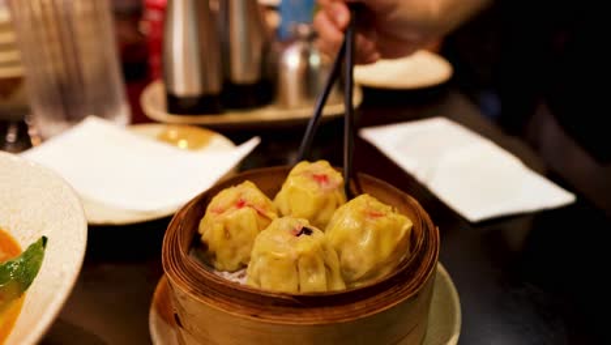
Prompt: Please tell me the depth of the white plate @ (234, 115) as seen from the camera.
a. 80 cm
b. 52 cm
Response: a

Prompt: What's the range from the camera to the black chopstick @ (347, 102)?
a. 189 cm
b. 121 cm
c. 50 cm
d. 78 cm
Response: c

Prompt: Need the closer of the white napkin @ (132, 166) and the siu mai dumpling @ (294, 259) to the camera.
a. the white napkin
b. the siu mai dumpling
Response: b

Prompt: Give the depth of the woven bamboo rim @ (285, 302) relative to the camera.
a. 24 cm
b. 120 cm
c. 40 cm
d. 70 cm
Response: c

Prompt: Under 150 cm from the camera, the surface at (499, 77)?
a. No
b. Yes
Response: b

Prompt: The surface at (354, 230) is how far from the camera?
a. 45 cm
b. 147 cm
c. 81 cm
Response: a

Prompt: Tell me whether the surface at (244, 297) is closer to the camera than the surface at (375, 0).
a. No
b. Yes
Response: b

